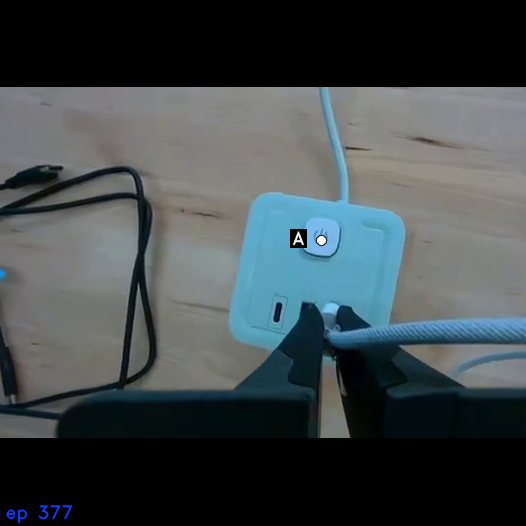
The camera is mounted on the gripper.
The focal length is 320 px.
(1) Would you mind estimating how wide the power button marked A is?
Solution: ~0.6 in
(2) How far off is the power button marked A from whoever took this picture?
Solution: ~5.1 in
